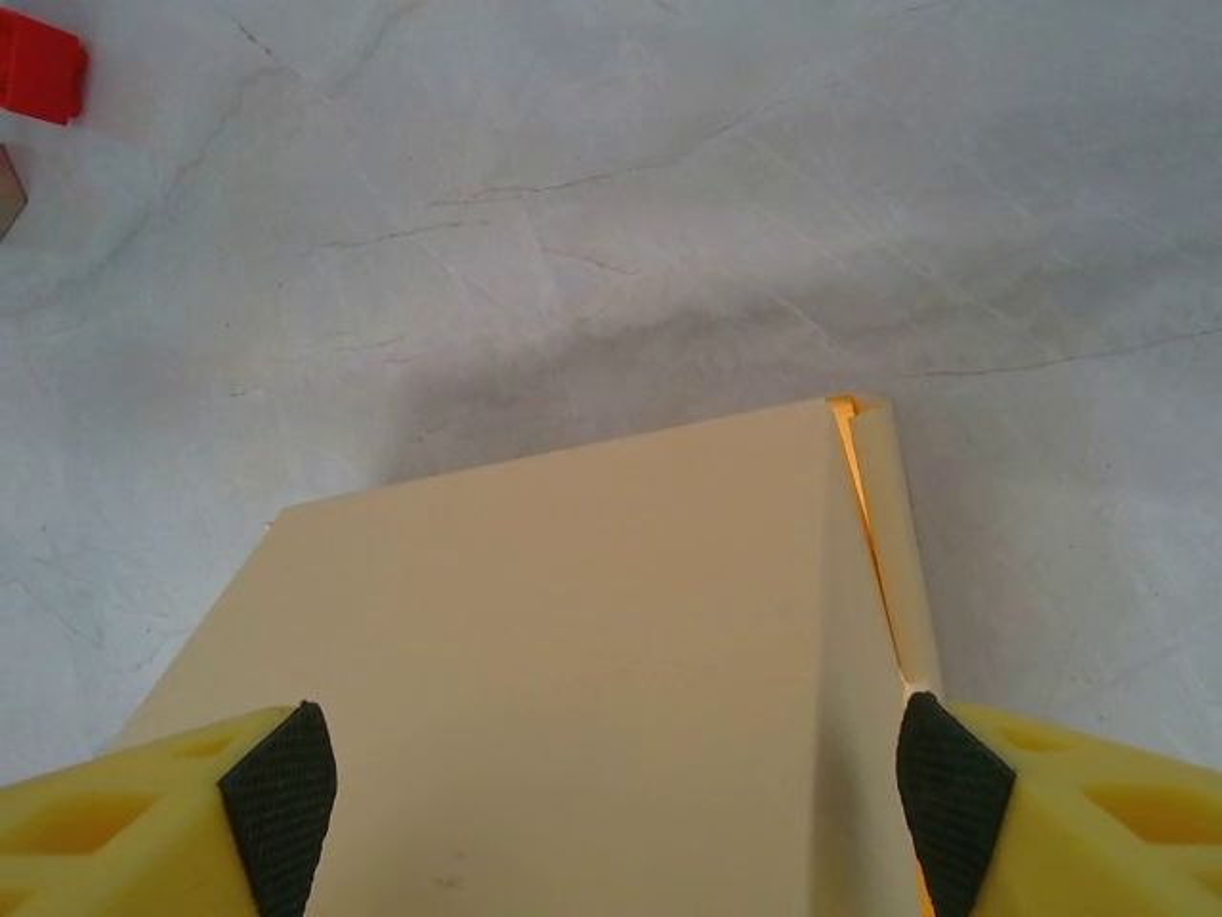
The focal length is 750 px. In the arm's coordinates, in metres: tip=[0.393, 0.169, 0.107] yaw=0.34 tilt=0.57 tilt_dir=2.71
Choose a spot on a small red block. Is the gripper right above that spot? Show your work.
Small red block: pixel (39, 65)
Spot straight below the gripper: (643, 715)
Error right in the picture ≈ -0.253 m
Error up in the picture ≈ 0.164 m
Picture right, in the arm's axes = (cos(yaw), sin(yaw)) = (cos(0.34), sin(0.34)) = (0.943, 0.333)
Picture up, in the arm's axes = (-sin(yaw), cos(yaw)) = (-0.333, 0.943)
Move = error right * picture right + error up * picture up = -0.253 * (0.943, 0.333) + 0.164 * (-0.333, 0.943) = (-0.293, 0.070) m
Goal = tip + move = (0.393, 0.169) + (-0.293, 0.070) = (0.100, 0.239) m
Length of the move = sqrt((-0.293)^2 + 0.070^2) = 0.301 m
Lined up (within 0.02 m)? 0.301 >= 0.02, so no
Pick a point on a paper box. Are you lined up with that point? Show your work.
Paper box: pixel (575, 633)
Spot straight below the gripper: (643, 715)
Error right in the picture ≈ -0.016 m
Error up in the picture ≈ 0.006 m
Picture right, in the arm's axes = (cos(yaw), sin(yaw)) = (cos(0.34), sin(0.34)) = (0.943, 0.333)
Picture up, in the arm's axes = (-sin(yaw), cos(yaw)) = (-0.333, 0.943)
Move = error right * picture right + error up * picture up = -0.016 * (0.943, 0.333) + 0.006 * (-0.333, 0.943) = (-0.017, 0.000) m
Goal = tip + move = (0.393, 0.169) + (-0.017, 0.000) = (0.376, 0.169) m
Length of the move = sqrt((-0.017)^2 + 0.000^2) = 0.017 m
Lined up (within 0.02 m)? 0.017 < 0.02, so yes
